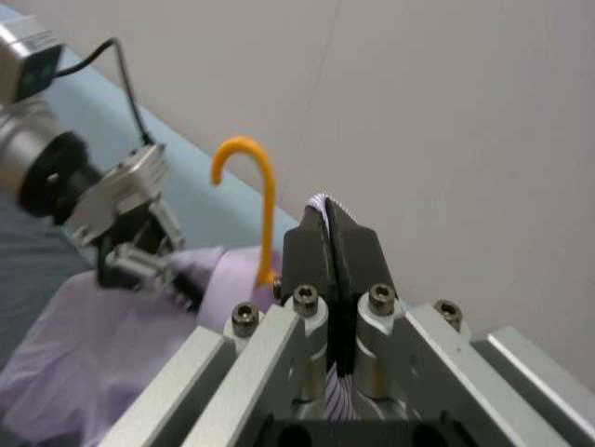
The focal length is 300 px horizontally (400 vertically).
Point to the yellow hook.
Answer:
(269, 191)

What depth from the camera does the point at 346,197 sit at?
67.4 cm
